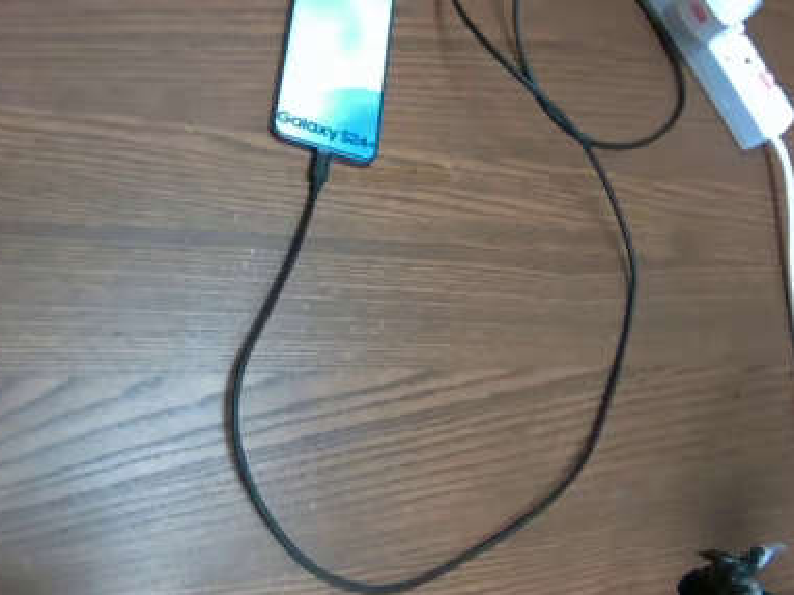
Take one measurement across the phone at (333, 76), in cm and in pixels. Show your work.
True size ≈ 7.4 cm
Endpoints: (283, 71), (384, 82)
Apparent size = √((384 - 283)² + (82 - 71)²) = 102 px
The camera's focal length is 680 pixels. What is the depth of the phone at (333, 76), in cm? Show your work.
Distance from the camera = focal length · true size / apparent size = 680 · 7.4 / 102 = 49.3 cm
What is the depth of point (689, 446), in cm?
51.7
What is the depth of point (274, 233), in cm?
43.3
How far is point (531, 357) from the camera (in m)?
0.482
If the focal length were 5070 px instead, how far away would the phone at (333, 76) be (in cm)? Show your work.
Distance from the camera = focal length · true size / apparent size = 5070 · 7.4 / 102 = 367.8 cm
